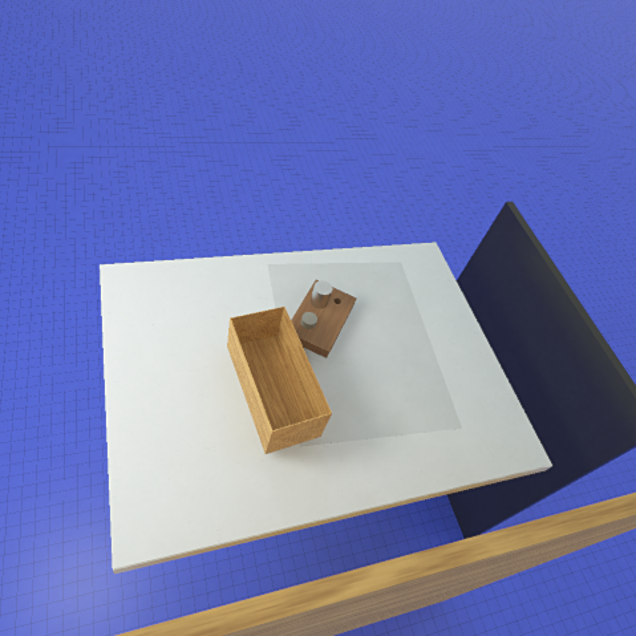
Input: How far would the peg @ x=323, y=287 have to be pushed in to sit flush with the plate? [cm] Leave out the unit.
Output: 5
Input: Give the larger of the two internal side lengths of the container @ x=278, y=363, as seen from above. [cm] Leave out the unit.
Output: 22
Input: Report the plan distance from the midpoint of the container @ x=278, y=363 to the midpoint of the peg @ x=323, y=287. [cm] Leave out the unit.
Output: 22
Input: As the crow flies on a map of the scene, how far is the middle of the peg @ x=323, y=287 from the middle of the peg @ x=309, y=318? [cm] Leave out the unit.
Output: 6
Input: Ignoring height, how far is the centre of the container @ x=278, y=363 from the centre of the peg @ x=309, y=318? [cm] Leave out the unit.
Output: 16
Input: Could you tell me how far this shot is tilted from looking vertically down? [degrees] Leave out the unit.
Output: 38
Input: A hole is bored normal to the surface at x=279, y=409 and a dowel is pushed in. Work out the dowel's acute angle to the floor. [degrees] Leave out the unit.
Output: 90
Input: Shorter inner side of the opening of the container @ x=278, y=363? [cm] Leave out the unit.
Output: 10
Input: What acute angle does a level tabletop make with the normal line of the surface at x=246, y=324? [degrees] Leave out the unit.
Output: 0
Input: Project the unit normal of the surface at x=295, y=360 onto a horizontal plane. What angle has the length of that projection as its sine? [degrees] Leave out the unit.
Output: 88
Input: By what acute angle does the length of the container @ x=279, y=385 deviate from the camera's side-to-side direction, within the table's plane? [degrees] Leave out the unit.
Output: 68
